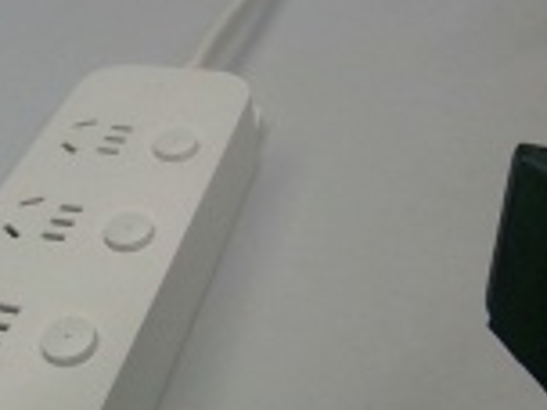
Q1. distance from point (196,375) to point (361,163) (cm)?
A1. 11.0 centimeters

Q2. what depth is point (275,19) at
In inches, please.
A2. 15.2 inches

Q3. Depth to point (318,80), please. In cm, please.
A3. 34.2 centimeters

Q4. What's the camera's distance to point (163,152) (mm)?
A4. 259 millimeters

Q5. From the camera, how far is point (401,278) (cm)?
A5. 25.4 centimeters

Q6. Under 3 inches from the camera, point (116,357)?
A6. no

